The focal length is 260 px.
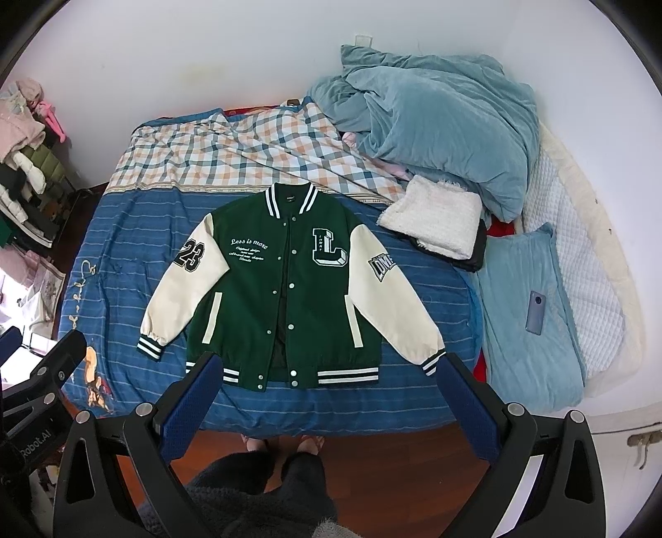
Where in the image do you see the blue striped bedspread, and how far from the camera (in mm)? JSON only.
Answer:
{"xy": [116, 248], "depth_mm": 697}

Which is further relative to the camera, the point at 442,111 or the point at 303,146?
the point at 303,146

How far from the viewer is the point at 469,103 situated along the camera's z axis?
0.630 meters

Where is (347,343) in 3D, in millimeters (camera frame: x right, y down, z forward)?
(46, 165, 659)

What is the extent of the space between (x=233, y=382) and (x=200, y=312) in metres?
0.219

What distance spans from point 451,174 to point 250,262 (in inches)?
28.69

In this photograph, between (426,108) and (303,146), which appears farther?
(303,146)

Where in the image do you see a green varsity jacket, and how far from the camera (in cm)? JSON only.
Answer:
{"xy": [286, 298], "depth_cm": 69.7}

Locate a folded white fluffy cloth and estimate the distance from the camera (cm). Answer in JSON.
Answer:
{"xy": [435, 219], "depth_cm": 75.2}

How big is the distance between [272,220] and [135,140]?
3.312ft

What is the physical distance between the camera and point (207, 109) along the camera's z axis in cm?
104.0

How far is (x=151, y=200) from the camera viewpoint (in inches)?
31.58

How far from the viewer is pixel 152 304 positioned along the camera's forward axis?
0.637 m

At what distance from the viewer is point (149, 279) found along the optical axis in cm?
67.5

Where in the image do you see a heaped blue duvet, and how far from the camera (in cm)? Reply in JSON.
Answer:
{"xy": [435, 124], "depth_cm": 65.3}

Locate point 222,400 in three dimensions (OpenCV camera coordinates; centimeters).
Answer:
(-27.5, 30.6, 55.7)

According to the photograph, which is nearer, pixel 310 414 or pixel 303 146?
pixel 310 414

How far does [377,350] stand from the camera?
25.83 inches

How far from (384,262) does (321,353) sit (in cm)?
33.0

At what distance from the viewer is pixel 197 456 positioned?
2.702ft

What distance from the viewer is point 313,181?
2.836 ft

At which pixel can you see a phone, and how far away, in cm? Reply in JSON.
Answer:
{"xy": [537, 313], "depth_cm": 65.8}
